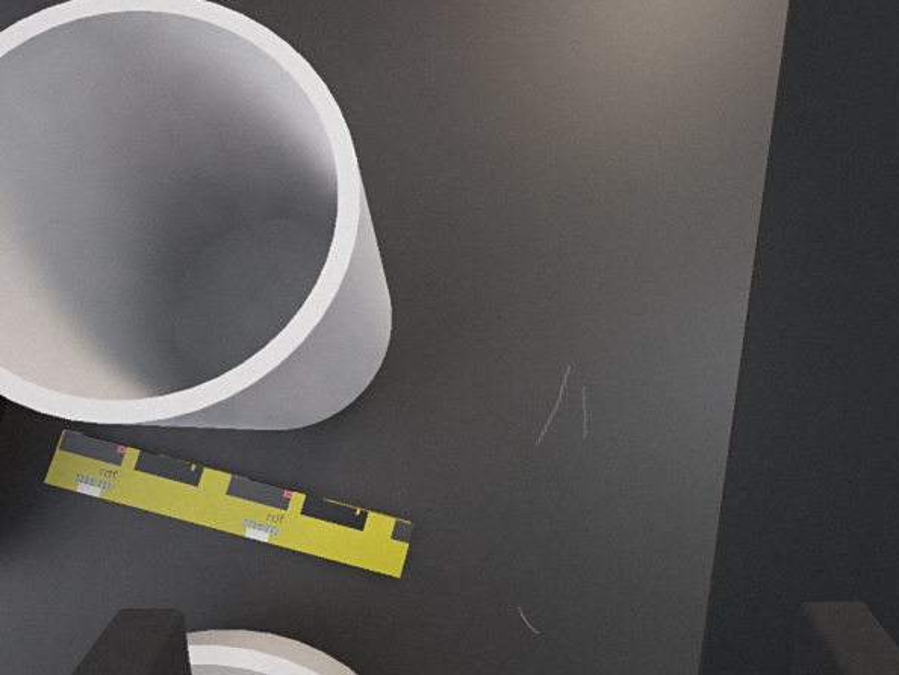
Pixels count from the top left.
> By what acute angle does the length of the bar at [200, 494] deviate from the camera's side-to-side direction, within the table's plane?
15 deg
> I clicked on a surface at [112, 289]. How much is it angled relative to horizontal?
90 deg
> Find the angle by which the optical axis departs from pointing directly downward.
8 deg
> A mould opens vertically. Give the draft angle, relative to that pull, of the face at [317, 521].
90 deg
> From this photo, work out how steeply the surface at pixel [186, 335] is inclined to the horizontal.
0 deg
